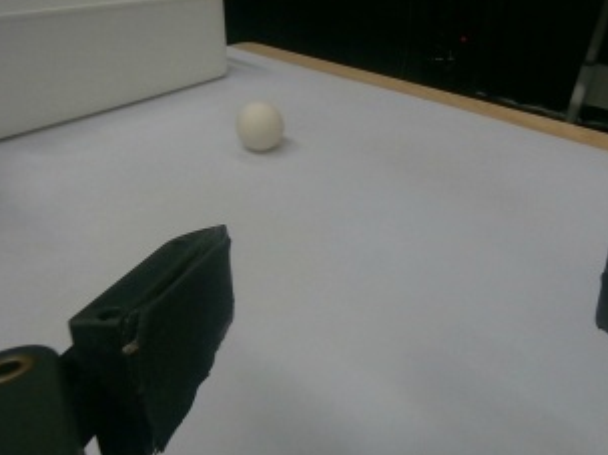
Query: Hey, how wide's the white ball at x=259, y=127? Roughly is fine.
Result: roughly 4 centimeters
Query: How far away from the viewer does the white ball at x=259, y=127 sit? Roughly is fine.
Result: Somewhere near 35 centimeters.
